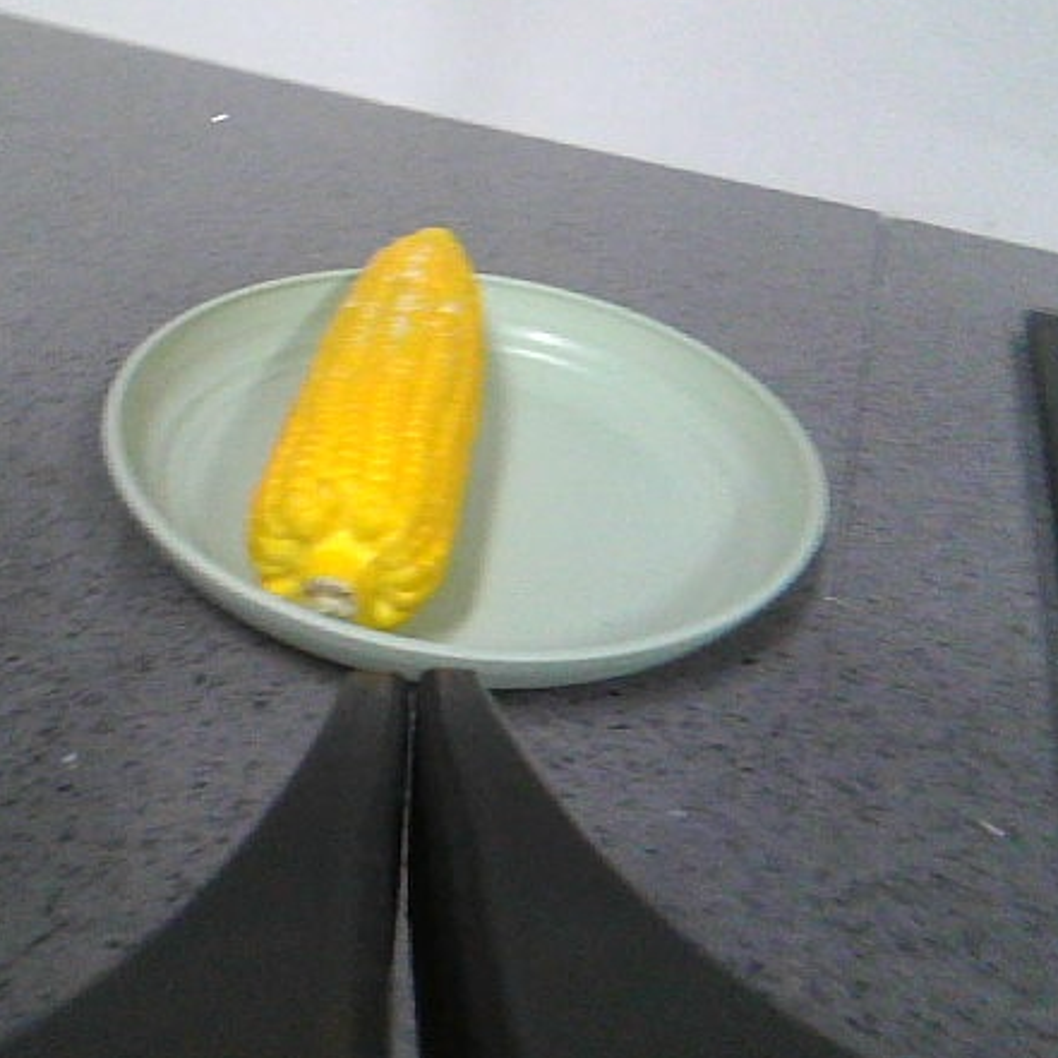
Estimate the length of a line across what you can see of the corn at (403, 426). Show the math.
Actual span: about 4.5 cm
Edge pixels: (299, 396), (472, 447)
Apparent span = sqrt((472 - 299)^2 + (447 - 396)^2) = 180 px
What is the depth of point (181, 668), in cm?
27.0
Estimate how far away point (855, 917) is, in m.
0.234
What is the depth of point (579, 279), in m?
0.490
